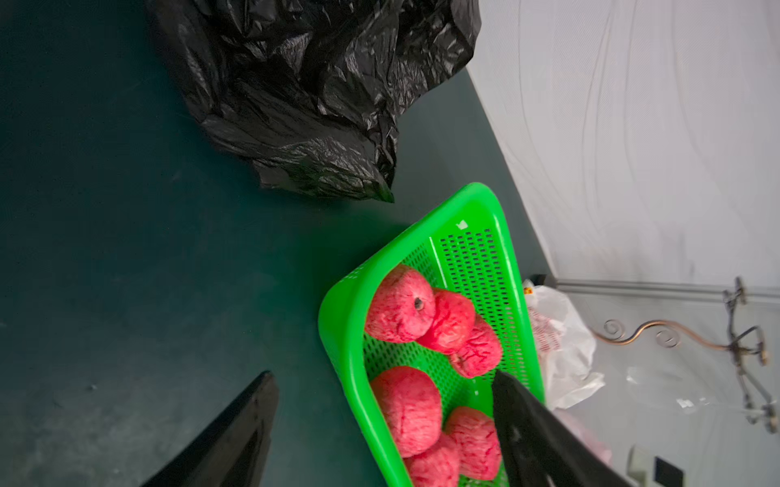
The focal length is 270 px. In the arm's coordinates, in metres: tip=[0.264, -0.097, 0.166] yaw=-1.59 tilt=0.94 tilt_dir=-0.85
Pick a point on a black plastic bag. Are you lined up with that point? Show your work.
Black plastic bag: pixel (307, 102)
Going straight down, the gripper lands at: (239, 326)
Offset right in the picture: about 0.031 m
Offset up in the picture: about 0.165 m
Picture right, in the arm's axes = (cos(yaw), sin(yaw)) = (cos(-1.59), sin(-1.59)) = (-0.019, -1.000)
Picture up, in the arm's axes = (-sin(yaw), cos(yaw)) = (1.000, -0.019)
Move = offset right * picture right + offset up * picture up = 0.031 * (-0.019, -1.000) + 0.165 * (1.000, -0.019) = (0.164, -0.034) m
New position = tip + move = (0.264, -0.097) + (0.164, -0.034) = (0.428, -0.131) m
Distance to move = sqrt(0.164^2 + (-0.034)^2) = 0.167 m
Lined up (within 0.02 m)? 0.167 >= 0.02, so no
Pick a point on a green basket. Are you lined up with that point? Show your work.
Green basket: pixel (456, 246)
Going straight down, the gripper lands at: (239, 326)
Offset right in the picture: about 0.234 m
Offset up in the picture: about 0.066 m
Picture right, in the arm's axes = (cos(yaw), sin(yaw)) = (cos(-1.59), sin(-1.59)) = (-0.019, -1.000)
Picture up, in the arm's axes = (-sin(yaw), cos(yaw)) = (1.000, -0.019)
Move = offset right * picture right + offset up * picture up = 0.234 * (-0.019, -1.000) + 0.066 * (1.000, -0.019) = (0.062, -0.235) m
New position = tip + move = (0.264, -0.097) + (0.062, -0.235) = (0.326, -0.332) m
Distance to move = sqrt(0.062^2 + (-0.235)^2) = 0.243 m
Lined up (within 0.02 m)? 0.243 >= 0.02, so no
